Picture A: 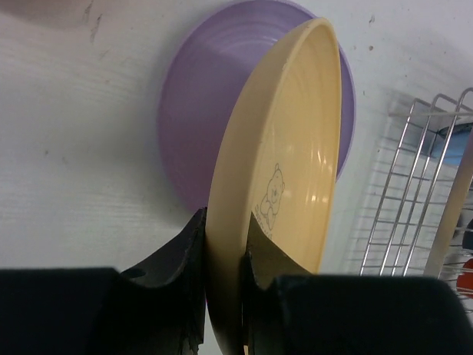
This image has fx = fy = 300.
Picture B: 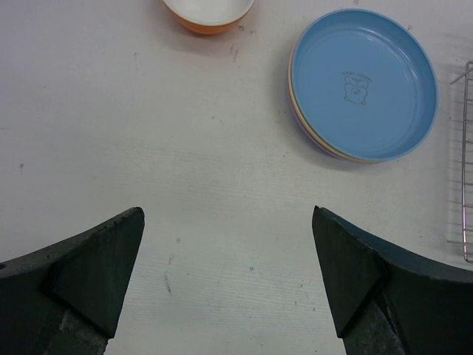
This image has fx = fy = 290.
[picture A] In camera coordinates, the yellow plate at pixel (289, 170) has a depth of 8.3 inches.
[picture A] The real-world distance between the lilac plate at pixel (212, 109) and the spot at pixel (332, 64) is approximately 4.0 inches.
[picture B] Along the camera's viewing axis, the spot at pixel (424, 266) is 2.9 inches out.
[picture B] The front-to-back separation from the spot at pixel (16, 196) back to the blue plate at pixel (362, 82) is 2.5 inches.
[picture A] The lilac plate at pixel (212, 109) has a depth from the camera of 9.9 inches.
